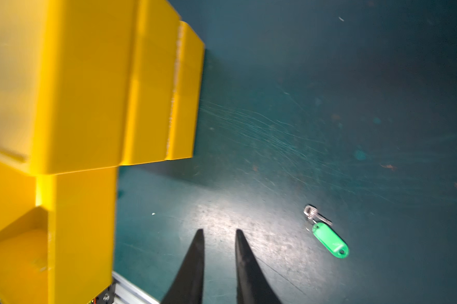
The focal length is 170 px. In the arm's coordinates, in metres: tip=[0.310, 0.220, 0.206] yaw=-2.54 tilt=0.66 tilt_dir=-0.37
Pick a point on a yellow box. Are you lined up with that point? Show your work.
Yellow box: pixel (190, 50)
Where the gripper would land if lowered vertically: (266, 188)
Error right in the picture ≈ -0.108 m
Error up in the picture ≈ 0.208 m
Picture right, in the arm's axes = (cos(yaw), sin(yaw)) = (cos(-2.54), sin(-2.54)) = (-0.824, -0.566)
Picture up, in the arm's axes = (-sin(yaw), cos(yaw)) = (0.566, -0.824)
Move = error right * picture right + error up * picture up = -0.108 * (-0.824, -0.566) + 0.208 * (0.566, -0.824) = (0.207, -0.110) m
Target = tip + move = (0.310, 0.220) + (0.207, -0.110) = (0.517, 0.110) m
Length of the move = sqrt(0.207^2 + (-0.110)^2) = 0.234 m
Lined up (within 0.02 m)? 0.234 >= 0.02, so no
